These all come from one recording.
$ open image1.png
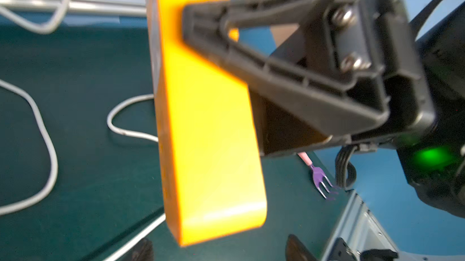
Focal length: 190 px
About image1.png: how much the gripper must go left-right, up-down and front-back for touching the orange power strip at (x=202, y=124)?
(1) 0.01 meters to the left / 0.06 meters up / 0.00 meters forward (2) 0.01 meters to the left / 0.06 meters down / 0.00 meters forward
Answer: 1
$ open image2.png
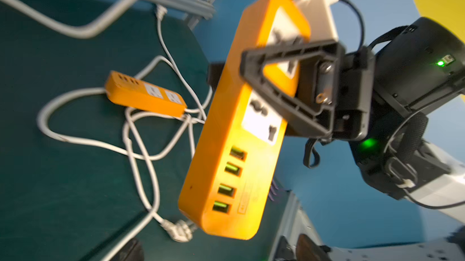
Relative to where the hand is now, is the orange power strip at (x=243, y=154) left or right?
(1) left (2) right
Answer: 2
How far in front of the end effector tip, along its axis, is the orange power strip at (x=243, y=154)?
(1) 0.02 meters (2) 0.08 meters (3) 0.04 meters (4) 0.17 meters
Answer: 3
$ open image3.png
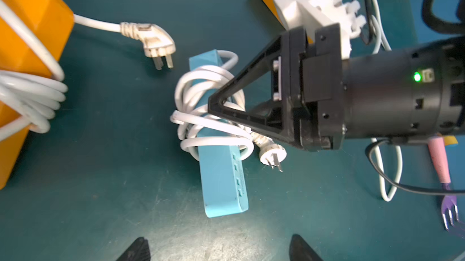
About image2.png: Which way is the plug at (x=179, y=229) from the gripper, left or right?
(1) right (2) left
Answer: 2
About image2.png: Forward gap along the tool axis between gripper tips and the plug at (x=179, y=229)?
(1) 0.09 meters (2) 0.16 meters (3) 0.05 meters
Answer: 2
